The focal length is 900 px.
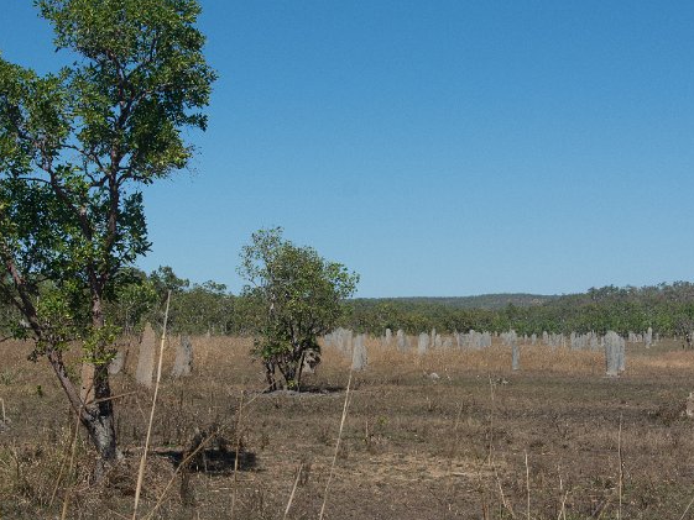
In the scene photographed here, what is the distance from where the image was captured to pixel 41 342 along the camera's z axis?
9.28m

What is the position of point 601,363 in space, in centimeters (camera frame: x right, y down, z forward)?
(963, 393, 3386)

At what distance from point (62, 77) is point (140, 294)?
99.0 inches

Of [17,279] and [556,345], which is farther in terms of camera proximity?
[556,345]

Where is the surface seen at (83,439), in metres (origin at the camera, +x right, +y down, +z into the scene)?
(-3.11, 2.12, 10.63)

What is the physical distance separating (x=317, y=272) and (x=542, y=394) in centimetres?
647

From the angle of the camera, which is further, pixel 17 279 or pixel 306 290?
pixel 306 290

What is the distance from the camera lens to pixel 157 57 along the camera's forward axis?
392 inches

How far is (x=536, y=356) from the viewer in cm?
3591

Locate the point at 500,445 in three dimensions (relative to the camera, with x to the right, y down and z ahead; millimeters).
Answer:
(2374, 2871, 13876)

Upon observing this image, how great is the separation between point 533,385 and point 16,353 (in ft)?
47.1

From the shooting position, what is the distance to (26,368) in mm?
22171

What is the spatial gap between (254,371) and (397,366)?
585cm

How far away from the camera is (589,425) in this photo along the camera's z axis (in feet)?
54.0

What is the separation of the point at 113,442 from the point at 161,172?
9.83 ft

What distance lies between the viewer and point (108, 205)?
10.0m

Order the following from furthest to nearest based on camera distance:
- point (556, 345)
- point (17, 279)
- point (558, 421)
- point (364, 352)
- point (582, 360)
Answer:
point (556, 345)
point (582, 360)
point (364, 352)
point (558, 421)
point (17, 279)

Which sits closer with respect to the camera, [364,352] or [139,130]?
[139,130]

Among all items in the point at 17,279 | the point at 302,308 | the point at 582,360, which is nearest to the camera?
the point at 17,279

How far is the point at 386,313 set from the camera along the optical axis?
68839 millimetres

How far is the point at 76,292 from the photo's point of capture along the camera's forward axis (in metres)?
9.53

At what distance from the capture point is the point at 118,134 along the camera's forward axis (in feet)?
32.0

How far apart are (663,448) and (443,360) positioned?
18.6 metres
